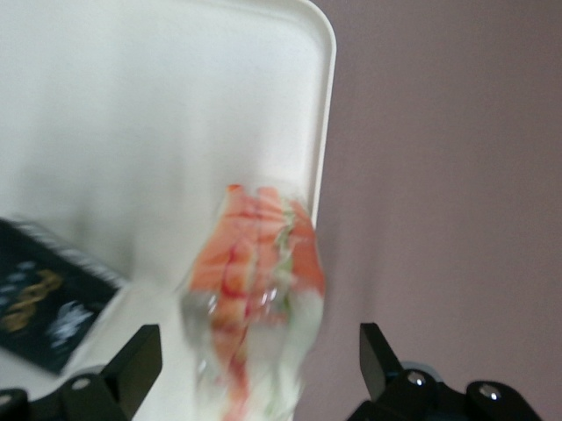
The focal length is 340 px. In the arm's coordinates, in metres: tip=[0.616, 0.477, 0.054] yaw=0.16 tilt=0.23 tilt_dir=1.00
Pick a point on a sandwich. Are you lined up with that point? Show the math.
Sandwich: at (255, 273)
Where the gripper would land: (263, 327)
Offset right in the image: about -0.003 m
Offset up in the image: about 0.024 m
Image right, in the arm's axes = (cos(yaw), sin(yaw)) = (cos(0.16), sin(0.16)) = (0.987, 0.159)
Image up, in the arm's axes = (-sin(yaw), cos(yaw)) = (-0.159, 0.987)
Move = offset right * image right + offset up * image up = -0.003 * (0.987, 0.159) + 0.024 * (-0.159, 0.987) = (-0.007, 0.023) m
Goal = tip + move = (0.616, 0.477) + (-0.007, 0.023) = (0.609, 0.500) m
Distance to move = sqrt((-0.007)^2 + 0.023^2) = 0.024 m
Lined up (within 0.02 m)? 0.024 >= 0.02, so no
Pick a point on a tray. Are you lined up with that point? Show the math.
Tray: at (176, 105)
Where the gripper would land: (263, 327)
Offset right in the image: about -0.047 m
Offset up in the image: about 0.123 m
Image right, in the arm's axes = (cos(yaw), sin(yaw)) = (cos(0.16), sin(0.16)) = (0.987, 0.159)
Image up, in the arm's axes = (-sin(yaw), cos(yaw)) = (-0.159, 0.987)
Move = offset right * image right + offset up * image up = -0.047 * (0.987, 0.159) + 0.123 * (-0.159, 0.987) = (-0.066, 0.114) m
Goal = tip + move = (0.616, 0.477) + (-0.066, 0.114) = (0.550, 0.591) m
Distance to move = sqrt((-0.066)^2 + 0.114^2) = 0.132 m
Lined up (within 0.02 m)? 0.132 >= 0.02, so no
